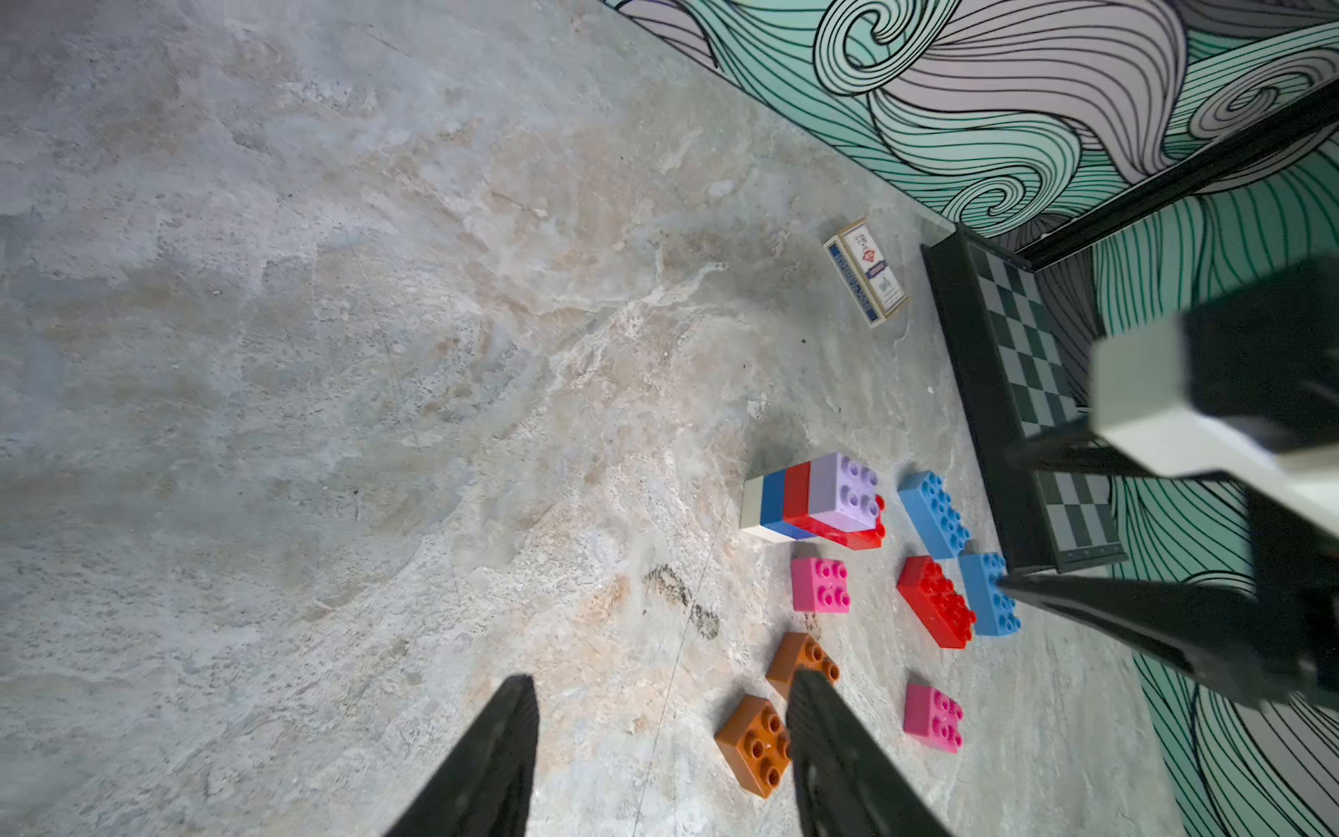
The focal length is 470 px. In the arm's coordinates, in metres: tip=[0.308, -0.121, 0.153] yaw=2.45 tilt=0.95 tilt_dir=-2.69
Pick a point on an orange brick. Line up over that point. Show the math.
Orange brick: at (750, 739)
Going straight down, the gripper lands at: (499, 651)
Offset right in the image ≈ 0.131 m
Offset up in the image ≈ -0.044 m
Image right, in the arm's axes = (cos(yaw), sin(yaw)) = (cos(2.45), sin(2.45)) = (-0.770, 0.638)
Image up, in the arm's axes = (-sin(yaw), cos(yaw)) = (-0.638, -0.770)
Move = offset right × image right + offset up × image up = 0.131 × (-0.770, 0.638) + (-0.044) × (-0.638, -0.770) = (-0.073, 0.117) m
Target = tip + move = (0.308, -0.121) + (-0.073, 0.117) = (0.235, -0.004) m
Distance to move = √((-0.073)² + 0.117²) = 0.138 m
Lined up to begin with (within 0.02 m)? 0.138 ≥ 0.02, so no
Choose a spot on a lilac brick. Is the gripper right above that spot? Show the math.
Lilac brick: at (844, 483)
Going straight down, the gripper lands at: (499, 651)
Offset right in the image ≈ 0.161 m
Offset up in the image ≈ 0.077 m
Image right, in the arm's axes = (cos(yaw), sin(yaw)) = (cos(2.45), sin(2.45)) = (-0.770, 0.638)
Image up, in the arm's axes = (-sin(yaw), cos(yaw)) = (-0.638, -0.770)
Move = offset right × image right + offset up × image up = 0.161 × (-0.770, 0.638) + 0.077 × (-0.638, -0.770) = (-0.173, 0.043) m
Target = tip + move = (0.308, -0.121) + (-0.173, 0.043) = (0.135, -0.078) m
Distance to move = √((-0.173)² + 0.043²) = 0.178 m
Lined up (within 0.02 m)? 0.178 ≥ 0.02, so no
